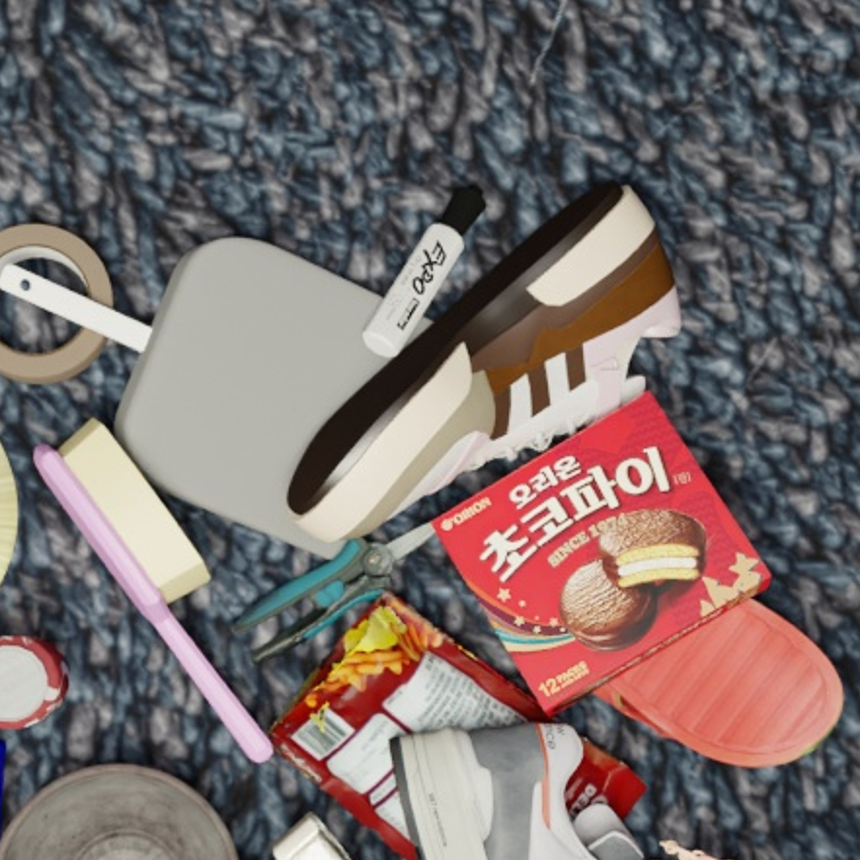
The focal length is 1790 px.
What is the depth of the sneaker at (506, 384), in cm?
107.9
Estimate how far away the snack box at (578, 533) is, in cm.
106.9
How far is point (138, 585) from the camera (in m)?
1.044
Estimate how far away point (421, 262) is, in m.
1.093
